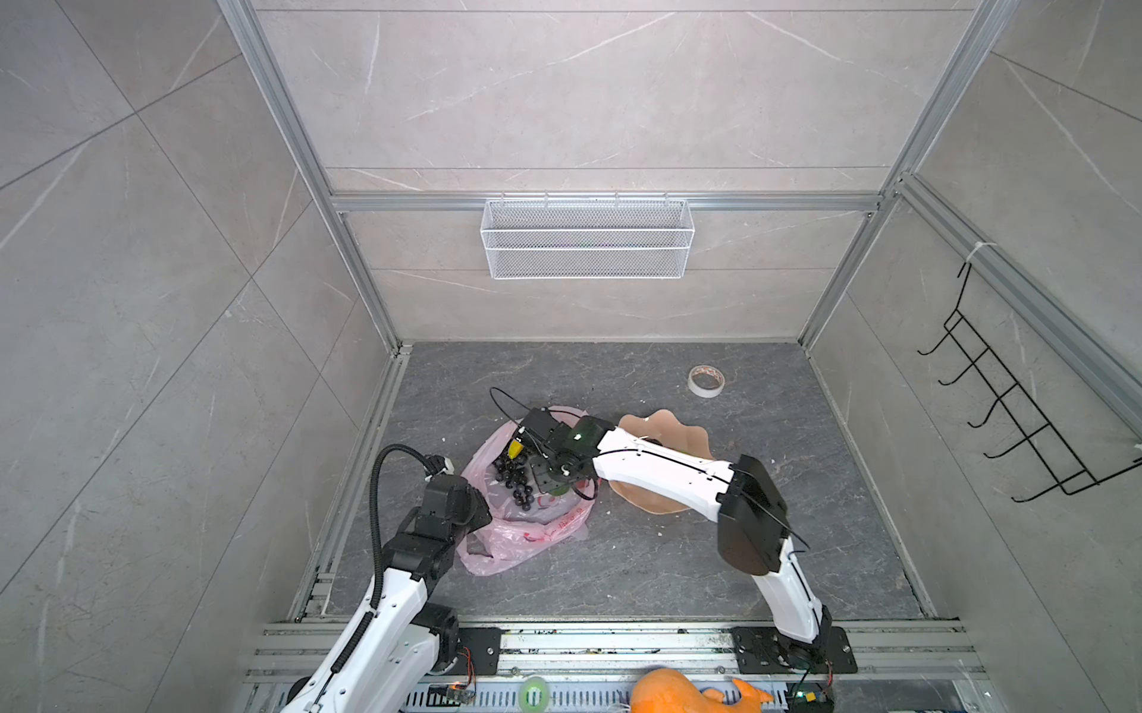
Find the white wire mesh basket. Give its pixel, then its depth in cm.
(520, 247), 89.4 cm
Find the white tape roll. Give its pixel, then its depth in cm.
(693, 389), 110.8 cm
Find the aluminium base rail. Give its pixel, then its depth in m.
(280, 654), 0.763 m
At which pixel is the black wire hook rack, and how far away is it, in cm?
(975, 349), 75.1 cm
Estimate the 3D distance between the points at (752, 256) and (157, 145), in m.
1.094
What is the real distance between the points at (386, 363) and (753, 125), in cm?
108.0
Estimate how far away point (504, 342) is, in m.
1.235
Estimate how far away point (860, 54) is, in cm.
74.9
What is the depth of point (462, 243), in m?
1.023
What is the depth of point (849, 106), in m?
0.807
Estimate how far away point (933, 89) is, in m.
0.783
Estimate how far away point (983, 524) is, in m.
0.730
